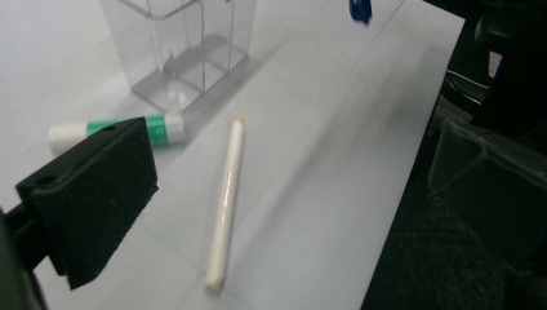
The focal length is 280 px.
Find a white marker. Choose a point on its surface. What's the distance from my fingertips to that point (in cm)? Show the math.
Where the fingertips would meet: pixel (285, 142), depth ≈ 10.8 cm
White marker: pixel (222, 225), depth ≈ 20.6 cm
Ahead = object depth - fingertip depth = 20.6 - 10.8 = 9.8 cm
Right of the fingertips ≈ -4.2 cm
Down from the fingertips ≈ 5.6 cm
Straight-line distance = √(ahead² + right² + down²) = √(9.8² + (-4.2)² + 5.6²) = 12.0 cm
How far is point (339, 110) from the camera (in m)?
0.307
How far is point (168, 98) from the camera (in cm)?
24.9
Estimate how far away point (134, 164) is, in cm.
7.8
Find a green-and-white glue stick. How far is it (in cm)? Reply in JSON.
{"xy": [67, 134], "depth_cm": 20.8}
